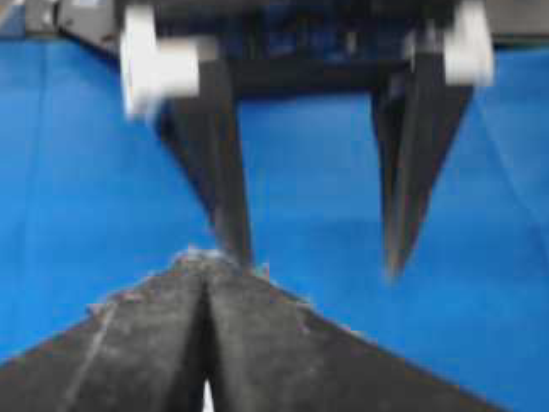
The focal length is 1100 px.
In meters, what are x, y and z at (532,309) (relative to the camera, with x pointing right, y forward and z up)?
(0.134, 0.581, -0.054)

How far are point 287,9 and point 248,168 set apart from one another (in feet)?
1.070

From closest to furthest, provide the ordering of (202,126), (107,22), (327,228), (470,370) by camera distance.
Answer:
(202,126) < (470,370) < (327,228) < (107,22)

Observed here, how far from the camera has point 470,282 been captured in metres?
0.596

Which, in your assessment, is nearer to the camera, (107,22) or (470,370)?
(470,370)

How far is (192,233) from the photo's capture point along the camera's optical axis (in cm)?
61.7

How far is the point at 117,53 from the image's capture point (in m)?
0.741

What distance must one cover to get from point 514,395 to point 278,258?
14.7 centimetres

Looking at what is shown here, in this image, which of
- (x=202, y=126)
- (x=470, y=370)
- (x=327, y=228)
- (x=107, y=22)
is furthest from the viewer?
(x=107, y=22)

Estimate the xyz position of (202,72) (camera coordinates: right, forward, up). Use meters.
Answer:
(-0.022, 0.339, 0.041)

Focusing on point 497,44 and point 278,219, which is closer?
point 278,219

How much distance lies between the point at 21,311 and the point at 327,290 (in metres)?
0.160

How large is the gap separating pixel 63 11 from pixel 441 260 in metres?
0.346

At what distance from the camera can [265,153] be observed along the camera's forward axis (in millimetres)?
685

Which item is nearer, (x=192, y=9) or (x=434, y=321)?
(x=192, y=9)

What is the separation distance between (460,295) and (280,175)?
0.139 meters

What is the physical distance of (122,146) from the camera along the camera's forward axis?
681 mm

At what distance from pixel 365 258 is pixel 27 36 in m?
0.323

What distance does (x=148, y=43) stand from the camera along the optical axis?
0.343 meters

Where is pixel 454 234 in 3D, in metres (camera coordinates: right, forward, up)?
(0.102, 0.629, -0.016)

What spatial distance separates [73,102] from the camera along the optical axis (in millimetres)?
720

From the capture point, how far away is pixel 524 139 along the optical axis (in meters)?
0.710

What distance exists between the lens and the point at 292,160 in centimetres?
68.0
